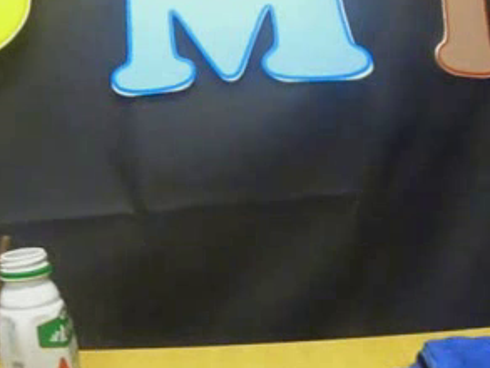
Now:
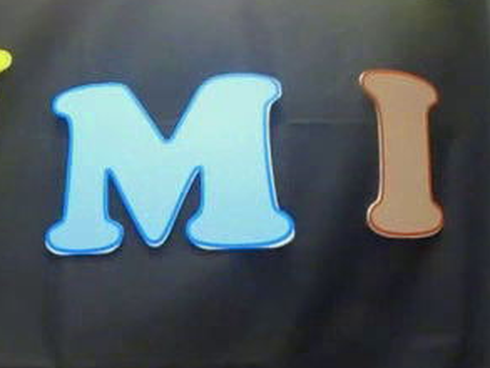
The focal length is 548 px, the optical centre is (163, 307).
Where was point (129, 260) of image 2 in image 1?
[204, 96]
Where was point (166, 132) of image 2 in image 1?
out of view
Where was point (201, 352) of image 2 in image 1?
[288, 191]
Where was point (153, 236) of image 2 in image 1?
[228, 71]
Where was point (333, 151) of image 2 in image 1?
out of view
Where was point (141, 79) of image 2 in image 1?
out of view
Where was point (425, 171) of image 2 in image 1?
[483, 19]
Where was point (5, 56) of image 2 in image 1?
out of view
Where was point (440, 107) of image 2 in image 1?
out of view
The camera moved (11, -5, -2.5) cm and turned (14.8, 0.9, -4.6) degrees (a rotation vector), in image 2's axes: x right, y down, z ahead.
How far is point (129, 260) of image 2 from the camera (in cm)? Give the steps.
Match in image 1: (204, 96)
Lens distortion: too large to triangulate
Estimated depth ≈ 77.0 cm
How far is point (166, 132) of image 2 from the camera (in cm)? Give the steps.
Match in image 1: out of view, so can't triangulate
Estimated depth ≈ 77.6 cm
